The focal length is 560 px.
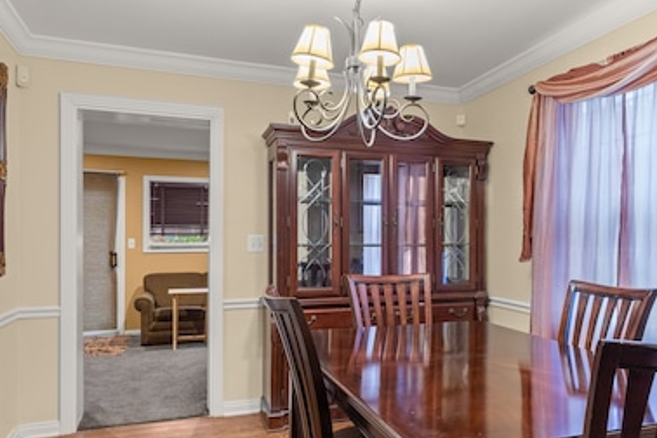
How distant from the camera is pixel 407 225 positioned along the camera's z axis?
374 cm

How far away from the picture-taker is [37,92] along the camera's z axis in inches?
143

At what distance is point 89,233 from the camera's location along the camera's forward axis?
7217 millimetres

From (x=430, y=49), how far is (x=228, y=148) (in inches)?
58.4

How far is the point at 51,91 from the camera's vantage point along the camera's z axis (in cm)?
366

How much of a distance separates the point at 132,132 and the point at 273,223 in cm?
306

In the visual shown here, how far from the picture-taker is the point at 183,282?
689 centimetres

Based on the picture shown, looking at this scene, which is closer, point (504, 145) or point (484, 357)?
point (484, 357)

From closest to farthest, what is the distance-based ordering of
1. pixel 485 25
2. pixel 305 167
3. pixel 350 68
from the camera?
1. pixel 350 68
2. pixel 485 25
3. pixel 305 167

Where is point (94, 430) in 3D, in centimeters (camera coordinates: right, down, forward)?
(-144, 133, 366)

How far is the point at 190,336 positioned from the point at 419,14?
4804mm

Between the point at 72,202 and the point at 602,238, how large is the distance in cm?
311

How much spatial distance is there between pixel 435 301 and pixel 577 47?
5.92 feet

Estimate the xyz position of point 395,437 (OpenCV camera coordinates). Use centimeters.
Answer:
(14, 46, 115)

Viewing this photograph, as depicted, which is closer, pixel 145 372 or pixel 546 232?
pixel 546 232

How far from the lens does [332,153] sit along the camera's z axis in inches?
142

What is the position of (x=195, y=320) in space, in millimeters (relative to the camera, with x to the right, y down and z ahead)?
(-1491, 1178, 6641)

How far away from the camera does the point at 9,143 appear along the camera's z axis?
11.0ft

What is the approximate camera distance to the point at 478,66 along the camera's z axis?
373cm

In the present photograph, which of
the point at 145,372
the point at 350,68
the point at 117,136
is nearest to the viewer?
the point at 350,68

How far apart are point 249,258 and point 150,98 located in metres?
1.20

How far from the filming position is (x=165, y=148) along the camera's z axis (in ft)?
22.4

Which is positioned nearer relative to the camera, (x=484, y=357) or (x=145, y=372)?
(x=484, y=357)
